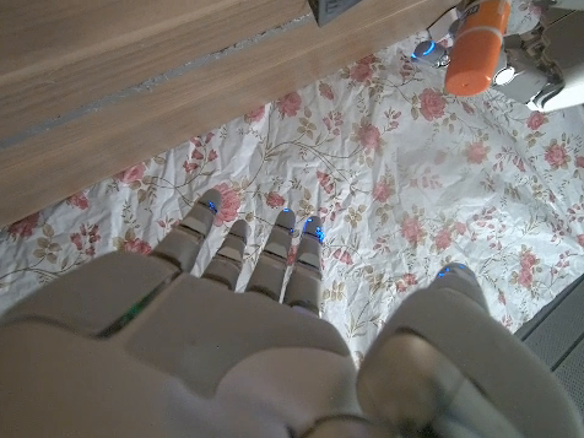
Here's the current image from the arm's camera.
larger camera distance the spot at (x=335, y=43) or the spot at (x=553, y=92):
spot at (x=335, y=43)
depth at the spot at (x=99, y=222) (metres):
0.523
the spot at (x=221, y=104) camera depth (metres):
0.493
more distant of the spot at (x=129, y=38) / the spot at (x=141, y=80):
spot at (x=141, y=80)
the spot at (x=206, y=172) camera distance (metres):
0.584
